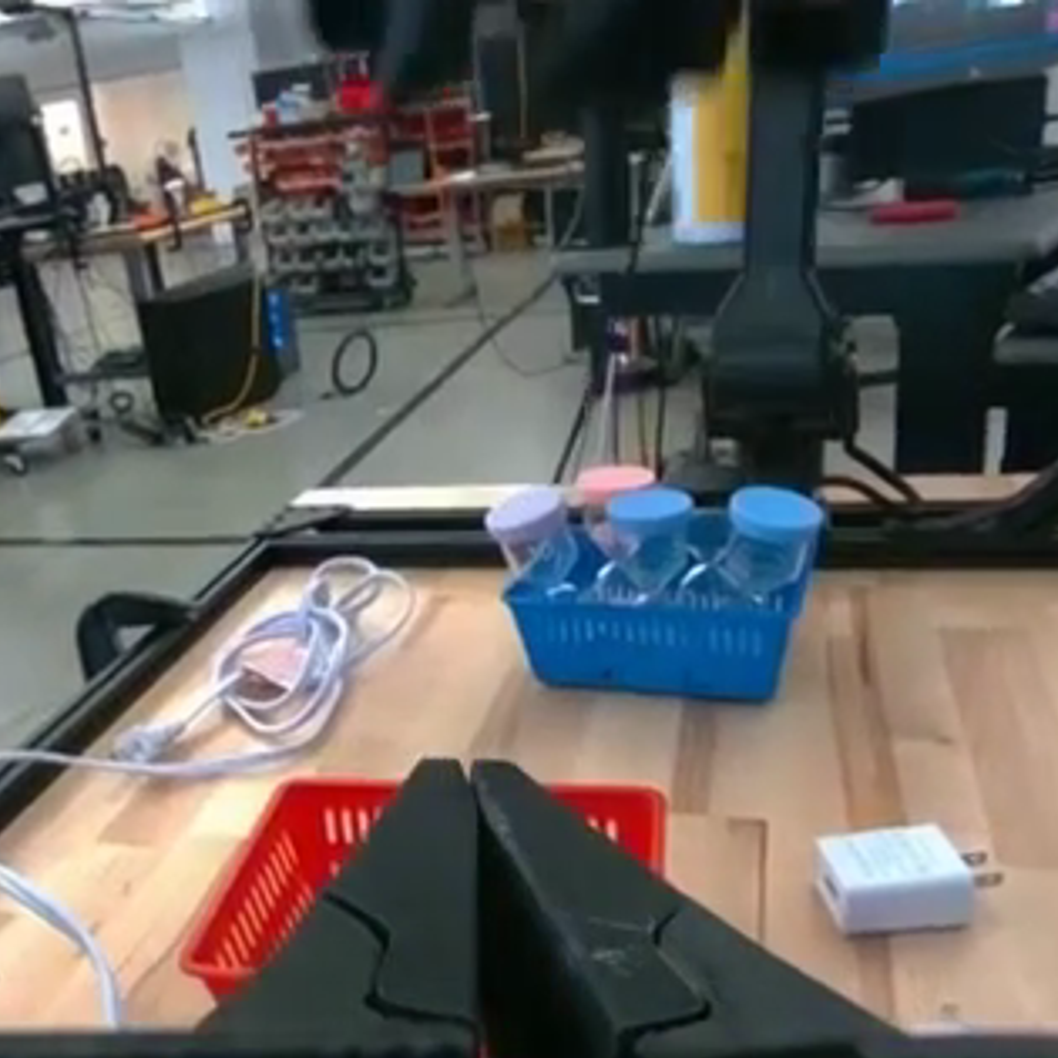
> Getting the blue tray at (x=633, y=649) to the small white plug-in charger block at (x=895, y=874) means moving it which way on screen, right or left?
right
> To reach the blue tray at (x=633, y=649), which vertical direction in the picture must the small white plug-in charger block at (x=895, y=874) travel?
up
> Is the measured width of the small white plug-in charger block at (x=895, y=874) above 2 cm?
yes
